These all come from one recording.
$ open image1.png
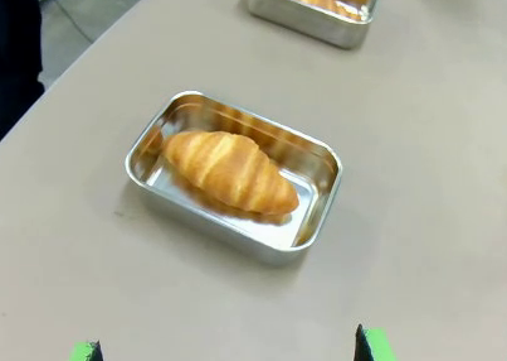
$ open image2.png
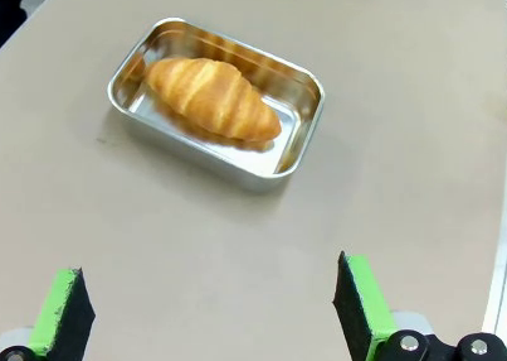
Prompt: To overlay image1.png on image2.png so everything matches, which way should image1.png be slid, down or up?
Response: Up.

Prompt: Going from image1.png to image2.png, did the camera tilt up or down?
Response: Down.

